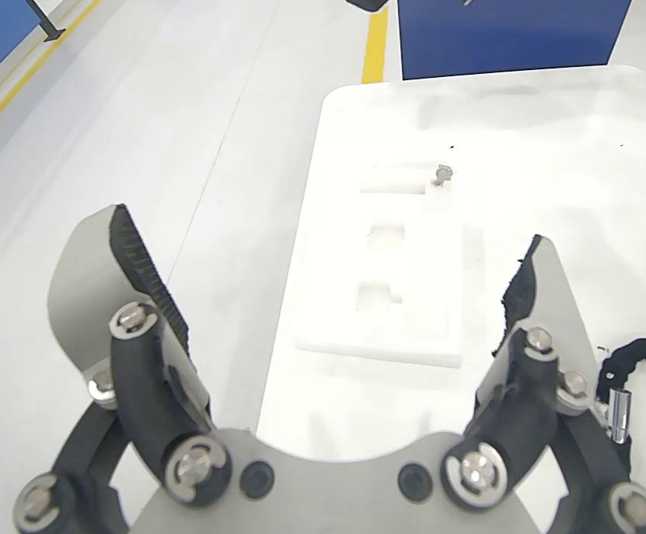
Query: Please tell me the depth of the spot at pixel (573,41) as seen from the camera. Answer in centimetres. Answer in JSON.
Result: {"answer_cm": 62}
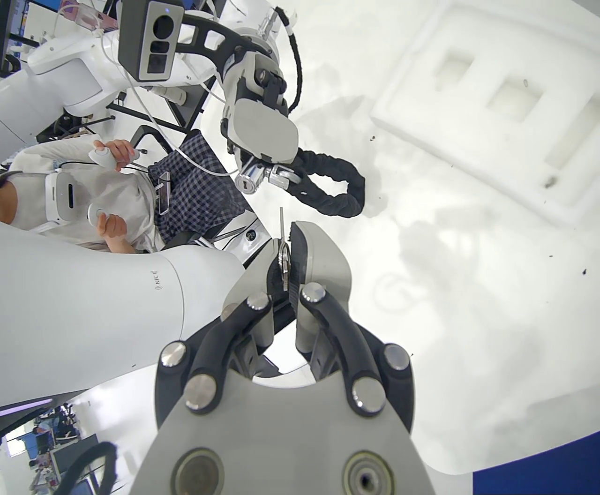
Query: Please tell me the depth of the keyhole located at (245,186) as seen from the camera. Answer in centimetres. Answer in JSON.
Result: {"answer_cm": 18}
